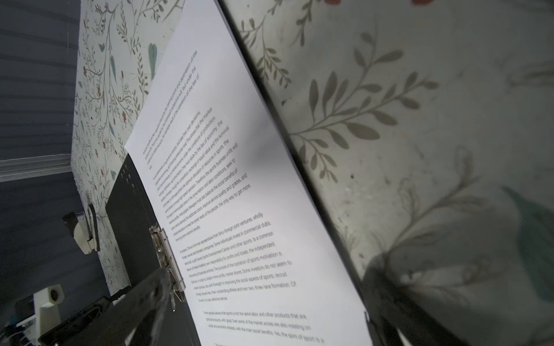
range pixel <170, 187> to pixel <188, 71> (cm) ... 11.7
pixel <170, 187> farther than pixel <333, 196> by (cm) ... 11.4
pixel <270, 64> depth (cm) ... 10.8
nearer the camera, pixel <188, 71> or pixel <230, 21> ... pixel <230, 21>
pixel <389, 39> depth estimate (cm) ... 7.3
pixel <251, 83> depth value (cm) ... 11.7
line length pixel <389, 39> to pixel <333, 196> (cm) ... 6.5
